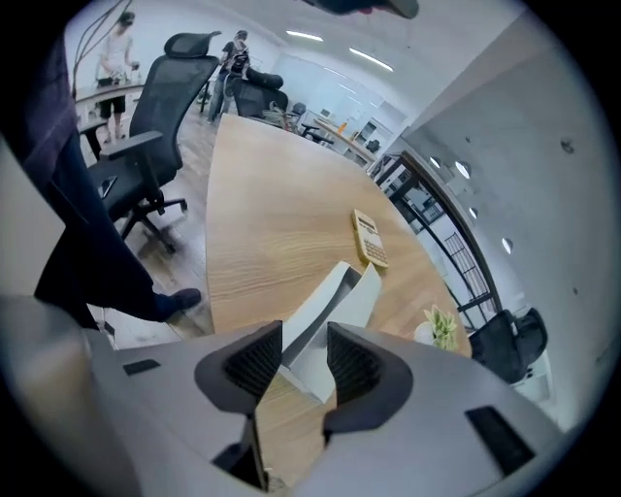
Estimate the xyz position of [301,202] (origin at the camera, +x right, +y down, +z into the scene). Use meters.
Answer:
(-0.012, -0.093, 0.275)

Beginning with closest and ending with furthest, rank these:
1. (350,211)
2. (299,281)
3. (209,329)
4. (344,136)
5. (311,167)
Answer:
1. (299,281)
2. (350,211)
3. (311,167)
4. (209,329)
5. (344,136)

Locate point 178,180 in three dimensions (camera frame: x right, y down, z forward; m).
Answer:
(-1.120, -0.608, 0.948)

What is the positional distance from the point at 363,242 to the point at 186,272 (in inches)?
35.36

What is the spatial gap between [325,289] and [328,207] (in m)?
0.199

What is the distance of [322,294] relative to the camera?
17.8 centimetres

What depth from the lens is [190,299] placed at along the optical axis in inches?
23.62

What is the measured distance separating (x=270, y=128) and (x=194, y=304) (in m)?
0.884

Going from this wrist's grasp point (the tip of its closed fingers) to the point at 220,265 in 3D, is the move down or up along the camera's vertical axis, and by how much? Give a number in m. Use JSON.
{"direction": "up", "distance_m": 0.037}

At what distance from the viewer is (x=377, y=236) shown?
326 mm

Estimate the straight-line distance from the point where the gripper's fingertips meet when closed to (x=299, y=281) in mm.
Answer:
73

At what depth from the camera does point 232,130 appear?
32.3 centimetres

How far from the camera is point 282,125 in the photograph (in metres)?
0.884

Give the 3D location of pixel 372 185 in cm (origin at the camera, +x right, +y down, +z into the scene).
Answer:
(33.1, -32.9, 67.8)

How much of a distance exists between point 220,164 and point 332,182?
30.4cm

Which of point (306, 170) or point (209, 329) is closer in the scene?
point (306, 170)

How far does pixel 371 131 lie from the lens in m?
3.617

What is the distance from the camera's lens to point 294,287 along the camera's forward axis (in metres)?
0.170

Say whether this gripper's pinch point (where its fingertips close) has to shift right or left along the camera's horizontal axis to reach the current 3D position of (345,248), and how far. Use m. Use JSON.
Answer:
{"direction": "right", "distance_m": 0.078}

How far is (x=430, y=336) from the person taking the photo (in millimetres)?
184

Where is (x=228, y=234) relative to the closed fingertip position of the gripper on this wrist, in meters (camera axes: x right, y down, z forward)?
(-0.088, -0.072, 0.058)

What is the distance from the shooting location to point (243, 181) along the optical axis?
22.9cm

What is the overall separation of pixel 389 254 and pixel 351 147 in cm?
192.6

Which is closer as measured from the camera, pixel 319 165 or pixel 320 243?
pixel 320 243

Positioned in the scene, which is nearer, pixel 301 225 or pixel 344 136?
pixel 301 225

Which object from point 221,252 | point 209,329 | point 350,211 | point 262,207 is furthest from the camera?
point 209,329

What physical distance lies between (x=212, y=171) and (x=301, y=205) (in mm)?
170
